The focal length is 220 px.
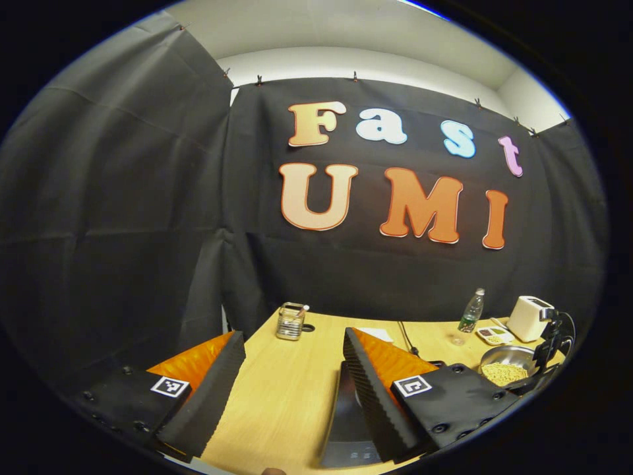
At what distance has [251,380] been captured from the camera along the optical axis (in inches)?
13.06

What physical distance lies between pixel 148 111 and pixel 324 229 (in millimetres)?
801

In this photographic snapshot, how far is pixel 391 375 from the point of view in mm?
79

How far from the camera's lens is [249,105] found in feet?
2.765

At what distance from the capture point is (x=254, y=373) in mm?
364

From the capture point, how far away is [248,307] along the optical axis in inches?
35.55

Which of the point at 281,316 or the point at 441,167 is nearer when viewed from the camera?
the point at 281,316

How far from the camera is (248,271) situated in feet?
2.997

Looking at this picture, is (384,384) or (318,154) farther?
(318,154)

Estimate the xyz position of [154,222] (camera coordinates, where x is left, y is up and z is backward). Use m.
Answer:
(0.446, 0.051, -0.460)

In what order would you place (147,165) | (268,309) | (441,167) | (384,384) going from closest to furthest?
(384,384), (147,165), (441,167), (268,309)

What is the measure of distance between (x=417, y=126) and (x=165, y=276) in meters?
1.205

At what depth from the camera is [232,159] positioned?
0.816m

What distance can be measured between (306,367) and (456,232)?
0.816m

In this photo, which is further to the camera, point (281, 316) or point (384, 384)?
point (281, 316)

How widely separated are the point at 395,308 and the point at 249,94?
1.386m

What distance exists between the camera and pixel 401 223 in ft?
2.610

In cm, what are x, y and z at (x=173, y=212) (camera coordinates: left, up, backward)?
(43.3, 9.2, -53.2)

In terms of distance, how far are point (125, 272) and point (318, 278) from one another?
2.283 ft

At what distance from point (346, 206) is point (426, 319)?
2.213 ft

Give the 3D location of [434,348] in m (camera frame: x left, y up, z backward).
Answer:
(-0.396, -0.392, -0.513)

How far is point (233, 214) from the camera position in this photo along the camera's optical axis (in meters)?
0.838

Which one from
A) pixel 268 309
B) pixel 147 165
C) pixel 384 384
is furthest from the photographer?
pixel 268 309
